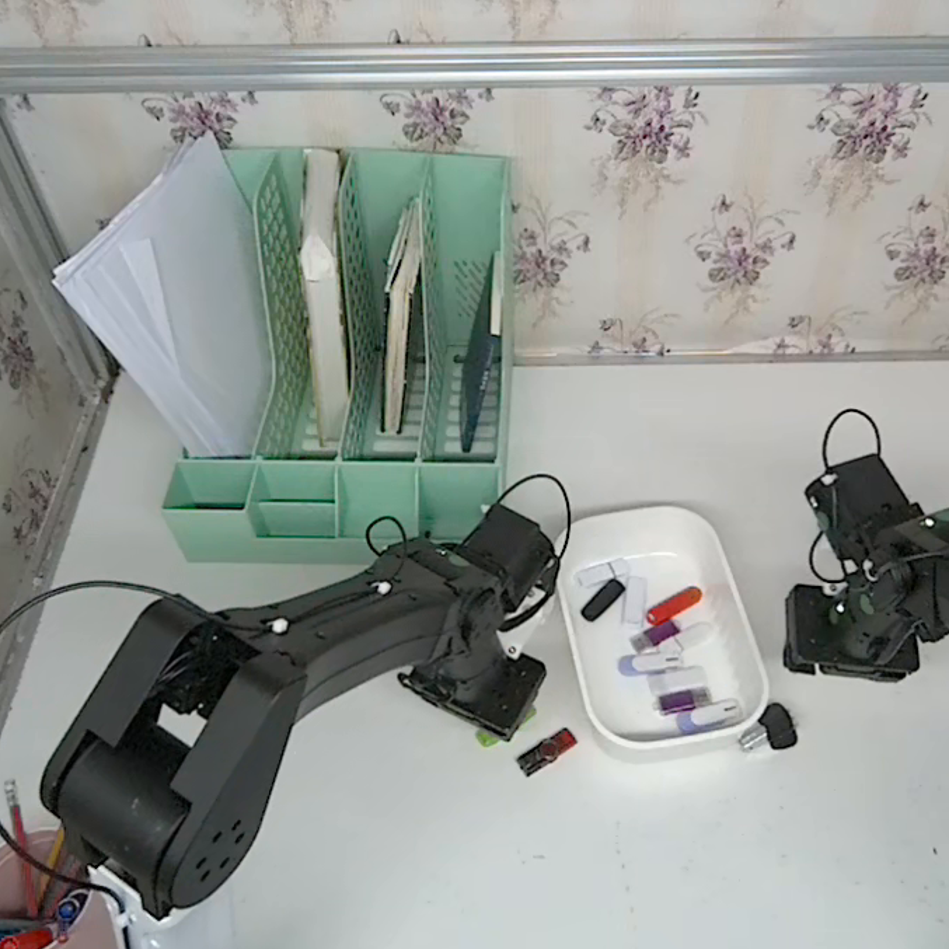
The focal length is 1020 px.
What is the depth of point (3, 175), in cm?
102.4
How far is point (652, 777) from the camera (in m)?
0.91
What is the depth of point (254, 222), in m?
1.00
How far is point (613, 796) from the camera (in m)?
0.91
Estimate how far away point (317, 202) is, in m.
0.99
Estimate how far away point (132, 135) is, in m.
1.03
